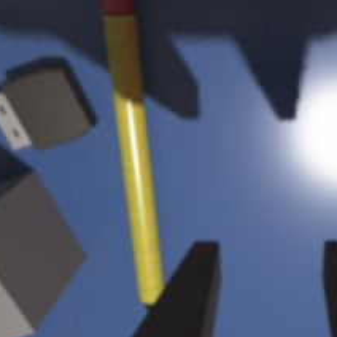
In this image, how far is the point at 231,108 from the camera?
0.16 meters

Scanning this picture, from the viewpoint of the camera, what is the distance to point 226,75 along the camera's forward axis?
153mm

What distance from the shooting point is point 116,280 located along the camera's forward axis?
20.0cm

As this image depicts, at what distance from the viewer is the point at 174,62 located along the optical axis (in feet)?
0.51

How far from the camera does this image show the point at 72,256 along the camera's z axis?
0.621ft

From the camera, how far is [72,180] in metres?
0.18

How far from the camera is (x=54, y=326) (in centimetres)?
21.7

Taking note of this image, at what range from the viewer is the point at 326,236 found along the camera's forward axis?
170 millimetres

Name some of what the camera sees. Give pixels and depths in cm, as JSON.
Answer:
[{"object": "pen", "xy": [132, 126], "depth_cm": 15.9}, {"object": "plug", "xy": [42, 108], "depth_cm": 16.5}]
